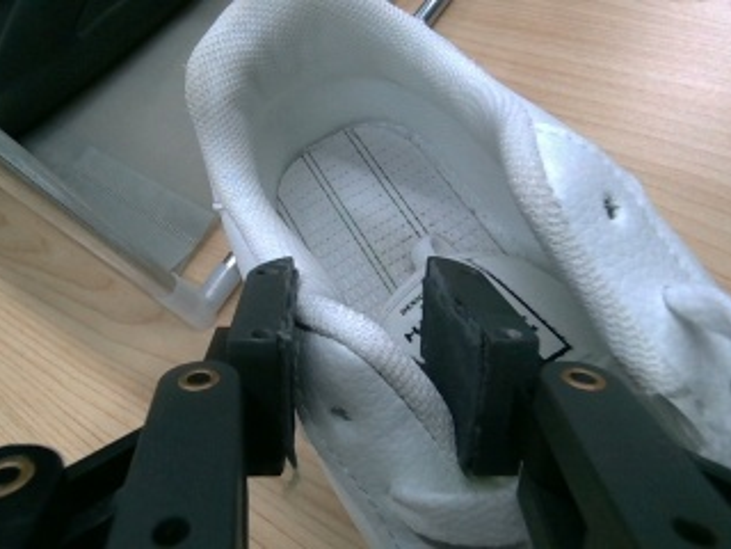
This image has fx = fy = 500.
Query: Distance of pixel (645,106) from the lens (cm)?
Result: 21.4
Query: Distance of pixel (172,280) from the lens (cm)?
Result: 16.9
Query: Distance of pixel (304,325) from the lens (cm)?
Result: 9.4
Query: Distance of pixel (14,26) from the lens (cm)?
Result: 22.7
